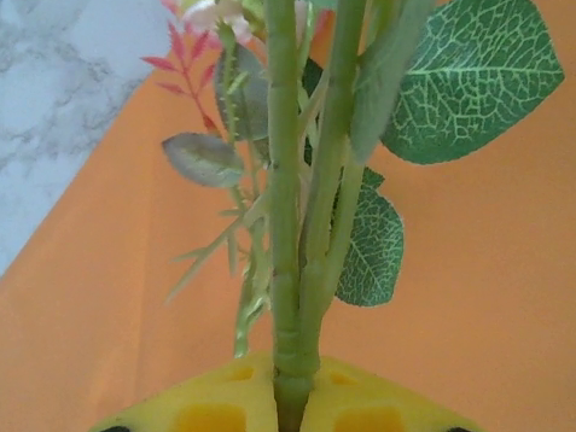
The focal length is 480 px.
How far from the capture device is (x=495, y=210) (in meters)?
0.149

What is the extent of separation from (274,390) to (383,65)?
0.170 ft

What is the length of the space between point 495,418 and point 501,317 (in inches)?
1.21

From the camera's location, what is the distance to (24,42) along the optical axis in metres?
0.343

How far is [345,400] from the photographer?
0.073 m

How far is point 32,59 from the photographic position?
0.335m

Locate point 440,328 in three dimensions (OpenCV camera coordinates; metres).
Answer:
(0.050, 0.037, 0.158)

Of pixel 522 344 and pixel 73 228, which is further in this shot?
pixel 73 228

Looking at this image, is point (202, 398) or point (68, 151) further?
point (68, 151)

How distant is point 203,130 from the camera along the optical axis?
22.8cm

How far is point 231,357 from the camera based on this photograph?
0.697ft

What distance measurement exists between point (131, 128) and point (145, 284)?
0.086 metres

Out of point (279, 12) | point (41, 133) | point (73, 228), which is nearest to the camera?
point (279, 12)

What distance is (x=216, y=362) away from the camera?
21.7cm

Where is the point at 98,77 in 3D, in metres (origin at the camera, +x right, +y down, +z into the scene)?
(-0.115, -0.084, 0.284)

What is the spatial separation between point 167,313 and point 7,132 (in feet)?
0.717

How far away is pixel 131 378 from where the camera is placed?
253 millimetres

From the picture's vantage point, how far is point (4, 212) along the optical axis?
0.348m

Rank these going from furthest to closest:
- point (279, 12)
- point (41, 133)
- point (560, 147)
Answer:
point (41, 133), point (560, 147), point (279, 12)

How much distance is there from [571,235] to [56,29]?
32.9 cm

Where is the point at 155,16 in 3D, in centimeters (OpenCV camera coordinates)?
(-7.3, -10.9, 25.5)

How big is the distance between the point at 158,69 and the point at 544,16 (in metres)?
0.183

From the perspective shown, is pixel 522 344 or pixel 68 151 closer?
pixel 522 344
